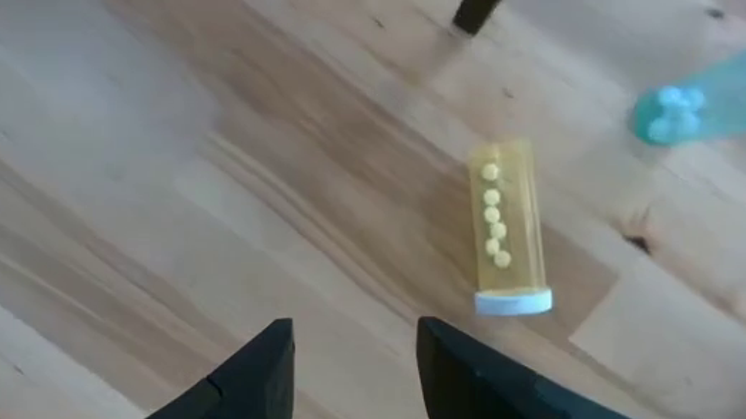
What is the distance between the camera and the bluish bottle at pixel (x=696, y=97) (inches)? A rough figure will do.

Depth: 7 inches.

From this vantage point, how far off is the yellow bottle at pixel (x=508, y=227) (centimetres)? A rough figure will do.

19 centimetres from the camera.

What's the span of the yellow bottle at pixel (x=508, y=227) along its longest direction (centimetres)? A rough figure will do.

Around 7 centimetres long.

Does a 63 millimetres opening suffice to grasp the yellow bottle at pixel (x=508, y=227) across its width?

Yes.

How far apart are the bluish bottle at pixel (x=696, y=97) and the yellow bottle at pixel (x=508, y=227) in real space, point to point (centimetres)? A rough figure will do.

It's about 8 centimetres.

